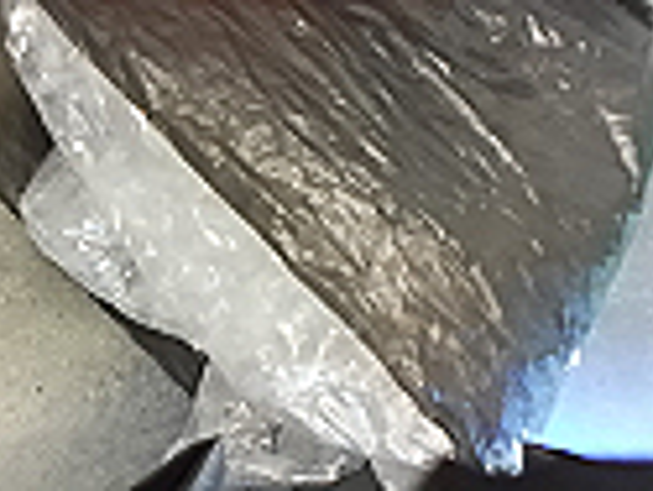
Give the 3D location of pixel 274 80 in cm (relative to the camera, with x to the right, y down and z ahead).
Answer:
(-1.6, -5.1, 14.7)

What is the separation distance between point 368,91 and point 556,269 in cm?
9.6

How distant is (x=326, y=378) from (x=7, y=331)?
24.3cm

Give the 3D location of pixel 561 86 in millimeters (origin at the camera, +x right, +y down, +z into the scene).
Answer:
(99, -68, 209)

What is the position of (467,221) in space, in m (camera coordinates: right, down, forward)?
(0.048, -0.008, 0.166)

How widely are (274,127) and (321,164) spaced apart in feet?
0.059

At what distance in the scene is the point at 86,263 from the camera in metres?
0.207

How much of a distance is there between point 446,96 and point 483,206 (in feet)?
0.141

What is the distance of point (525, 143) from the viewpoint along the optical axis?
7.53 inches

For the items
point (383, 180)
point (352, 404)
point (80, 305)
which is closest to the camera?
point (352, 404)

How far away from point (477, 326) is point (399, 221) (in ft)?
0.139

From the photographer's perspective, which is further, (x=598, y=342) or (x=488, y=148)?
(x=598, y=342)

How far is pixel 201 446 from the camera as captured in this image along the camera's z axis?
4.33 inches

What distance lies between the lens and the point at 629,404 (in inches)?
27.38

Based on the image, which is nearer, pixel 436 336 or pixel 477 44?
pixel 436 336

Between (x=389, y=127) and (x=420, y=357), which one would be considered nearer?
(x=420, y=357)

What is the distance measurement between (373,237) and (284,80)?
0.185 feet

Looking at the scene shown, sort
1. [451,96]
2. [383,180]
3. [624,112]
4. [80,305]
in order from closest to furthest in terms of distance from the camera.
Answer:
[383,180] < [451,96] < [624,112] < [80,305]

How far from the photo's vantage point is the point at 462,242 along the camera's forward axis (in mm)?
162

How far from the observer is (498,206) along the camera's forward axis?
0.175m

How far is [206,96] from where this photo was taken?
0.137 m

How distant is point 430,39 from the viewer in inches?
7.19

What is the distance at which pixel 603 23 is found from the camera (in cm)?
22.4
